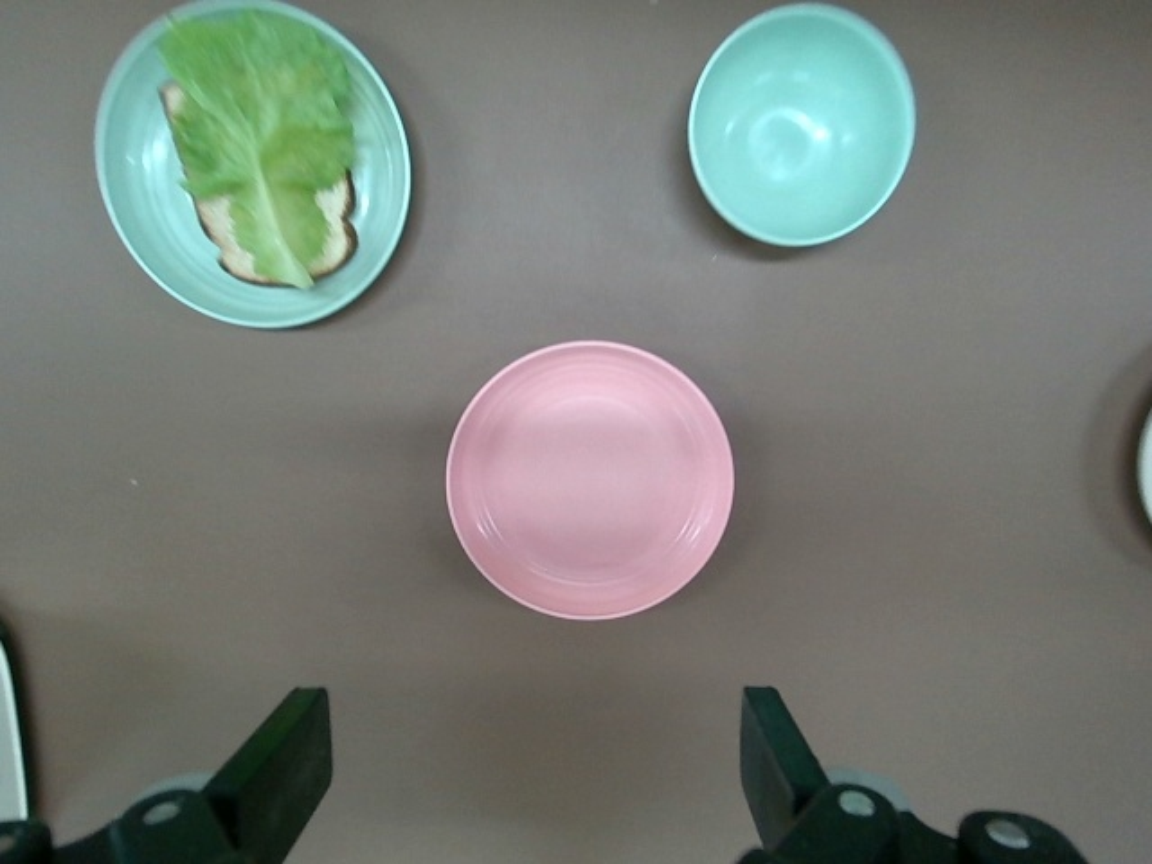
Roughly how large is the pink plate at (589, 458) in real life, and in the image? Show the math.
Physical size ≈ 20.0 cm
Edges: (447, 480), (733, 480)
Size in the image = 733 − 447 = 286 px
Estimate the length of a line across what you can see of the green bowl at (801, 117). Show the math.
Physical size ≈ 13.6 cm
Edges: (690, 125), (913, 125)
Size in the image = 913 − 690 = 223 px
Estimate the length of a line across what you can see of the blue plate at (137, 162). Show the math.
Physical size ≈ 19.9 cm
Edges: (96, 164), (409, 164)
Size in the image = 409 − 96 = 313 px
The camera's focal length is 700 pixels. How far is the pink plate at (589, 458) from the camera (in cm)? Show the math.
Distance = focal length × physical size ÷ size in the image = 700 × 20.0 ÷ 286 = 49.0 cm
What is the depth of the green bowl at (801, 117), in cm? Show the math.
Distance = focal length × physical size ÷ size in the image = 700 × 13.6 ÷ 223 = 42.7 cm
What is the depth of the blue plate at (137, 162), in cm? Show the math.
Distance = focal length × physical size ÷ size in the image = 700 × 19.9 ÷ 313 = 44.5 cm
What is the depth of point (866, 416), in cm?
50.0
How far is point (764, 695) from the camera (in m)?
0.143
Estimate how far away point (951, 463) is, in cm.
50.6
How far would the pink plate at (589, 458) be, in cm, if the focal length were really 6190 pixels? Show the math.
Distance = focal length × physical size ÷ size in the image = 6190 × 20.0 ÷ 286 = 432.9 cm
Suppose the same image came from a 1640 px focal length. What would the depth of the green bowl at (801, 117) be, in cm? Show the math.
Distance = focal length × physical size ÷ size in the image = 1640 × 13.6 ÷ 223 = 100.0 cm
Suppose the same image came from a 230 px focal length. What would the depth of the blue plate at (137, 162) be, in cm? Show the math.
Distance = focal length × physical size ÷ size in the image = 230 × 19.9 ÷ 313 = 14.6 cm
